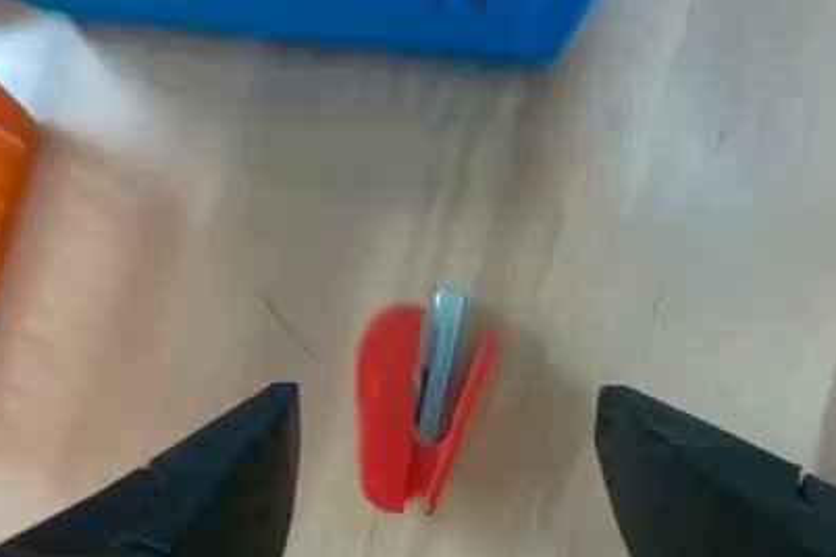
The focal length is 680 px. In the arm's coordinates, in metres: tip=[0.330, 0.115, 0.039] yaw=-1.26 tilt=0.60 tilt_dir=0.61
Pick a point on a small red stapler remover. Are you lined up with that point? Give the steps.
Small red stapler remover: pixel (421, 375)
Going straight down, the gripper lands at: (471, 436)
Error right in the image ≈ -0.011 m
Error up in the image ≈ 0.013 m
Image right, in the arm's axes = (cos(yaw), sin(yaw)) = (cos(-1.26), sin(-1.26)) = (0.306, -0.952)
Image up, in the arm's axes = (-sin(yaw), cos(yaw)) = (0.952, 0.306)
Move = error right · image right + error up · image up = -0.011 · (0.306, -0.952) + 0.013 · (0.952, 0.306) = (0.009, 0.014) m
Target = tip + move = (0.330, 0.115) + (0.009, 0.014) = (0.339, 0.129) m
Distance to move = √(0.009² + 0.014²) = 0.017 m
Lined up (within 0.02 m)? 0.017 < 0.02, so yes
